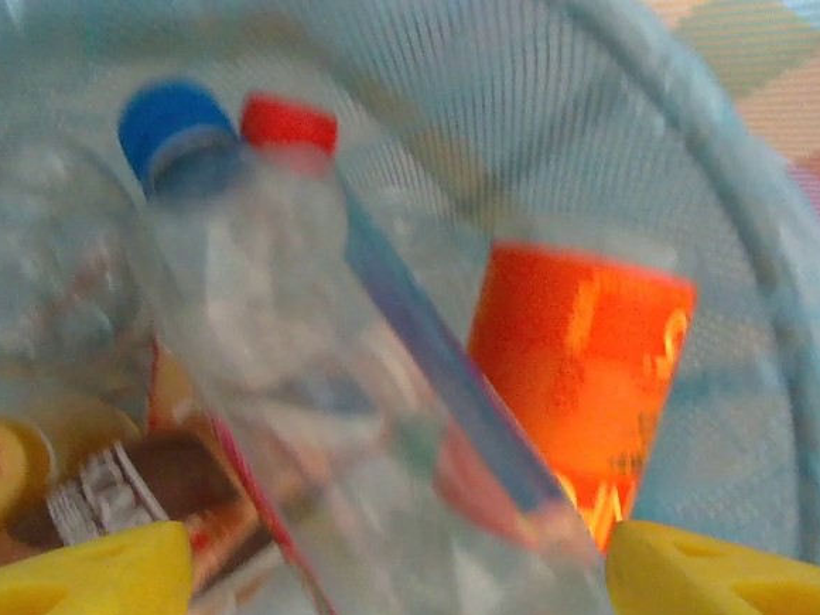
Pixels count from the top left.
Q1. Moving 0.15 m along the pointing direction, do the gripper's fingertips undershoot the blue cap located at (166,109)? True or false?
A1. False

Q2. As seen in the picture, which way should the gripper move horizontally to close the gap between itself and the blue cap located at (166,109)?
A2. Left

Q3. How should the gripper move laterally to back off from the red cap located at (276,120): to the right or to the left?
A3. Right

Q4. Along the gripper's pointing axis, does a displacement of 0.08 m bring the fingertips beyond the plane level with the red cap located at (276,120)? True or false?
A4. False

